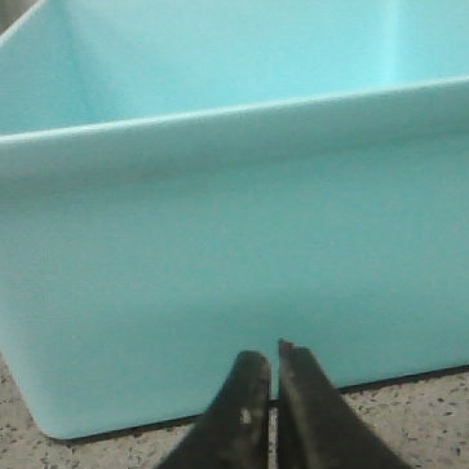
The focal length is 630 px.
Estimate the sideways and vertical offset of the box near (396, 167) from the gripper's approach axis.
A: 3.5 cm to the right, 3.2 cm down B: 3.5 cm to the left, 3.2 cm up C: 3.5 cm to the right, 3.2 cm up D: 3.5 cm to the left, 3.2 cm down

C

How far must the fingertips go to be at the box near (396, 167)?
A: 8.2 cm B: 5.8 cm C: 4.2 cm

A

